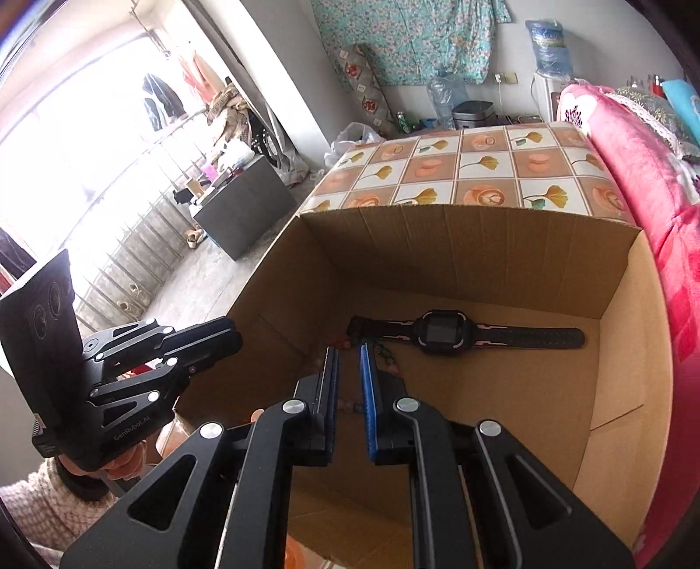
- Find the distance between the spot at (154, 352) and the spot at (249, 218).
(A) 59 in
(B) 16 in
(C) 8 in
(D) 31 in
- A
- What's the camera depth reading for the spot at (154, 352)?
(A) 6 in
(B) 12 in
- A
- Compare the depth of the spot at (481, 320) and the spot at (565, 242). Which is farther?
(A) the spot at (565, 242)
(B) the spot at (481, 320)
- B
